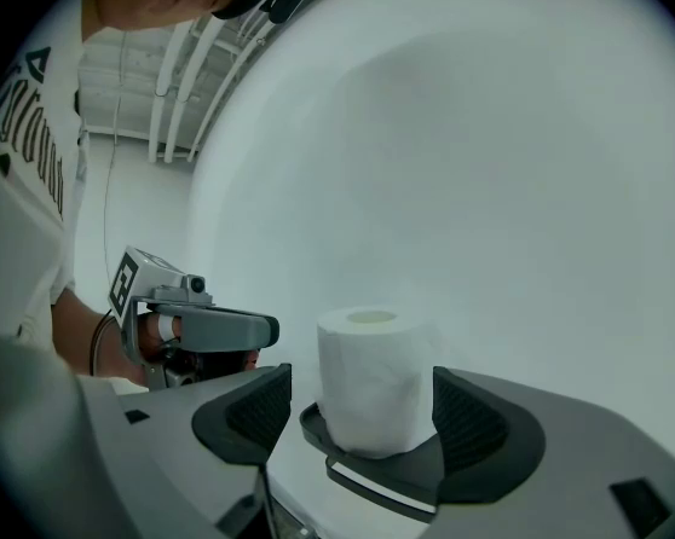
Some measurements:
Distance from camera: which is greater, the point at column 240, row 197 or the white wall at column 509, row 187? The point at column 240, row 197.
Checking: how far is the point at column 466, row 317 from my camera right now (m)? Roughly 0.149 meters.
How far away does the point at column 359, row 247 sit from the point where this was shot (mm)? Roughly 232 millimeters.
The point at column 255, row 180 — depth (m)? Roughly 0.443 meters.
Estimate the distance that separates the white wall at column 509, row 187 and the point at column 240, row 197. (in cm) Roughly 61.8 centimeters.
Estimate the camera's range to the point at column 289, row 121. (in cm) Roughly 35.7 centimeters.
